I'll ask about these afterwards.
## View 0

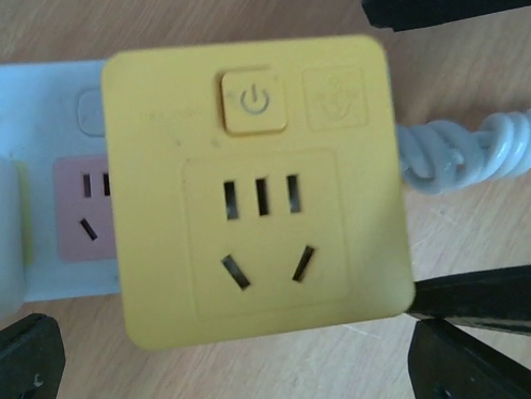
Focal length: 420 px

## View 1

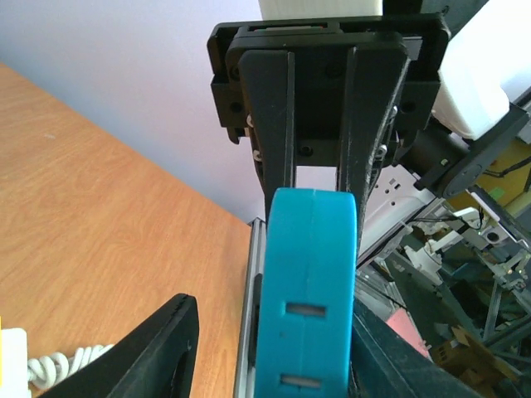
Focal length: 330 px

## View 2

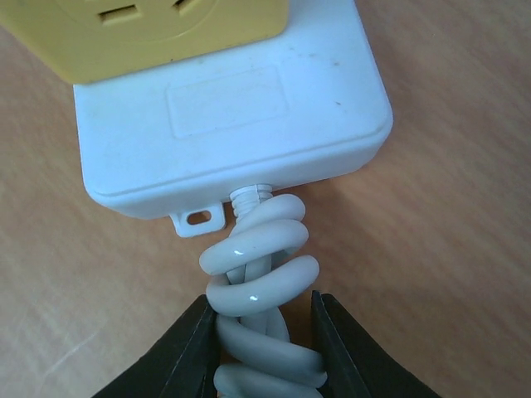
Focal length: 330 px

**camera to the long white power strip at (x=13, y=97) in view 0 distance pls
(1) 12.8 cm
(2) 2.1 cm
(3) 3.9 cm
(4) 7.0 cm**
(1)

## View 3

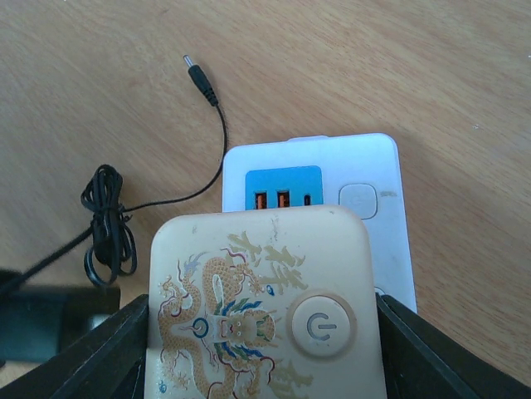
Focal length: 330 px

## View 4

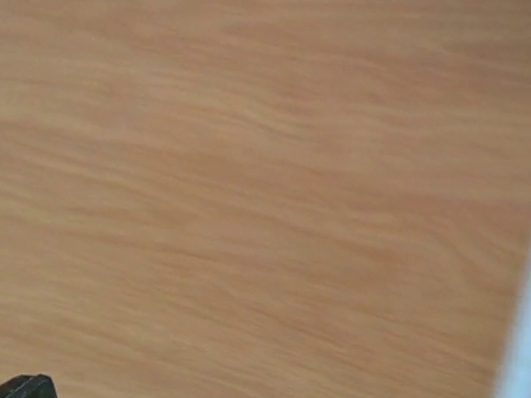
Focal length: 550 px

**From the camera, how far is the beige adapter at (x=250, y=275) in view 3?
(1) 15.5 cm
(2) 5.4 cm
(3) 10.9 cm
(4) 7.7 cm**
(4)

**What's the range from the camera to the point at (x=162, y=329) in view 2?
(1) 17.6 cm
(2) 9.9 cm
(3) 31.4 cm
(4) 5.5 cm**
(2)

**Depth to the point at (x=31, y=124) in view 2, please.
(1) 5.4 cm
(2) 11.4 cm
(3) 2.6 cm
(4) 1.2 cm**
(2)

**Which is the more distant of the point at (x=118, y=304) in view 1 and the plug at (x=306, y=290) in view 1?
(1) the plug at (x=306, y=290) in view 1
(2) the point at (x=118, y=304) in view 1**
(2)

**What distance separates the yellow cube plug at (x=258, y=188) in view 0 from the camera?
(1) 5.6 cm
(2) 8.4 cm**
(2)

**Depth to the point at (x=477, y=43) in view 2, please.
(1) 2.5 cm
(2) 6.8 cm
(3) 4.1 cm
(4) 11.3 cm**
(4)

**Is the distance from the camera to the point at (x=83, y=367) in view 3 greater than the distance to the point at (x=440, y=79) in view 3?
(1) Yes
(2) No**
(2)

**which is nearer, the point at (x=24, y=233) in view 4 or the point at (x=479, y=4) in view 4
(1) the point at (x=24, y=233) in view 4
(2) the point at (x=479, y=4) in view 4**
(2)

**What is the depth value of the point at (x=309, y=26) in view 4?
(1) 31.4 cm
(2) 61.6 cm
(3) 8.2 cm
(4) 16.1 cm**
(1)

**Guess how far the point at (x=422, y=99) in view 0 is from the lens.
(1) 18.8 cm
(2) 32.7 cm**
(1)

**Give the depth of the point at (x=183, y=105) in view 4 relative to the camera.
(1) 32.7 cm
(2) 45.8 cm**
(1)

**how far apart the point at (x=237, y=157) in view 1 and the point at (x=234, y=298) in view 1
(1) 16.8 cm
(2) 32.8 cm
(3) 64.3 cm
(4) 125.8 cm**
(2)

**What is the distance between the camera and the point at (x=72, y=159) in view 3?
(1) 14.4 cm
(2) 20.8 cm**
(2)

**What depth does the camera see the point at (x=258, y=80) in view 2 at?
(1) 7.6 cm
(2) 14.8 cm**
(1)

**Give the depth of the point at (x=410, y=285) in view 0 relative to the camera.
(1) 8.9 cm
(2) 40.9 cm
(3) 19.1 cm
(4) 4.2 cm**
(1)

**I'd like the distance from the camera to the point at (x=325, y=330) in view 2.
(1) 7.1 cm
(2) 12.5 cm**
(1)

